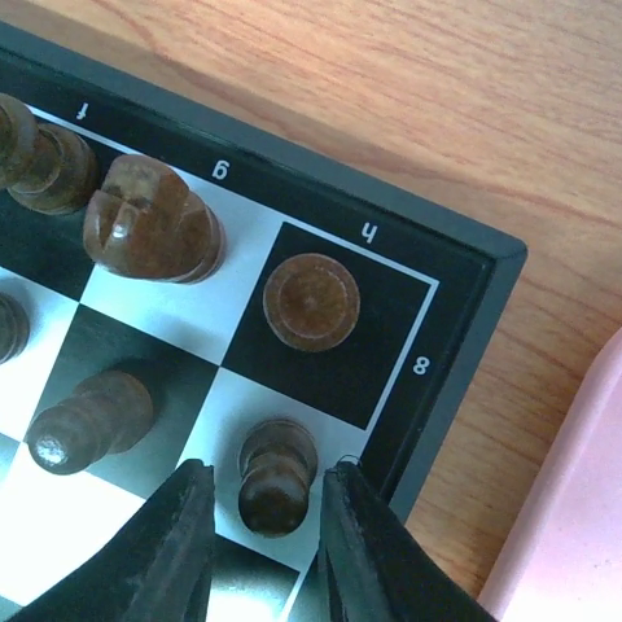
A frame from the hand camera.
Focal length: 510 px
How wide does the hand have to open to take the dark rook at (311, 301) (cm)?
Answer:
I'd say 1.3 centimetres.
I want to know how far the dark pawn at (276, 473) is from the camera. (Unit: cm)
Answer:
Estimated at 8.0 centimetres.
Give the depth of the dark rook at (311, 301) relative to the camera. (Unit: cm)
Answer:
7.0 centimetres or so.
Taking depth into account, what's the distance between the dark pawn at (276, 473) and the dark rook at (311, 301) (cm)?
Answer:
About 2.9 centimetres apart.
